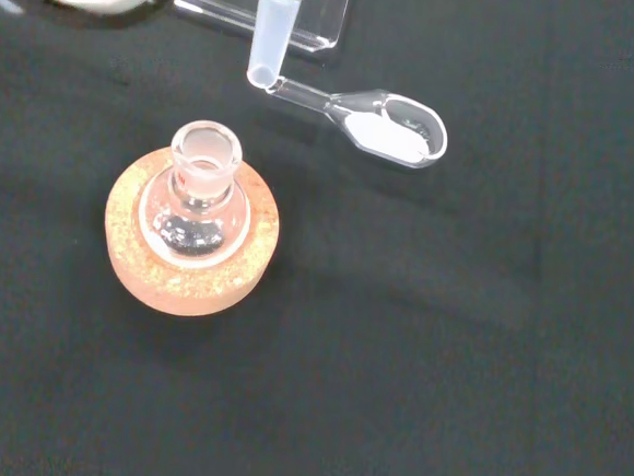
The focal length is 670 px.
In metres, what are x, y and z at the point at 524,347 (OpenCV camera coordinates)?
(0.112, 0.059, 0.361)

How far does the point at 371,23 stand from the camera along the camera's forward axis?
42.3cm

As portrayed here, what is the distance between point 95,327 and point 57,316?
1.7 centimetres

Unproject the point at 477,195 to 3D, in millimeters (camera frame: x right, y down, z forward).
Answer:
(94, -25, 392)

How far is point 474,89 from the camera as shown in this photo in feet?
1.389

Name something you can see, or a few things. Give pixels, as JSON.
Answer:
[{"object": "glass scoop", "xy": [390, 129]}]

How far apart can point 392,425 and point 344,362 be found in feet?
0.123

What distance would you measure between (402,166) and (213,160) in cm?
14.9

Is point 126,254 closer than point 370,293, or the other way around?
point 126,254

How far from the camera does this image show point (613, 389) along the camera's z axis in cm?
36.5

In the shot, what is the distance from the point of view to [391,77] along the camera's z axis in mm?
410

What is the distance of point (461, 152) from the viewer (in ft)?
1.316

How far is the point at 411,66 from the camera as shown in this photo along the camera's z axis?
0.418 m

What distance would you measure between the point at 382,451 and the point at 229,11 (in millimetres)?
263

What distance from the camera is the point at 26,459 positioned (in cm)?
28.3

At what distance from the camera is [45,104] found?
34.6 cm

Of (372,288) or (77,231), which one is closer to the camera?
(77,231)

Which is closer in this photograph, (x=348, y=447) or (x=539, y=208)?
(x=348, y=447)
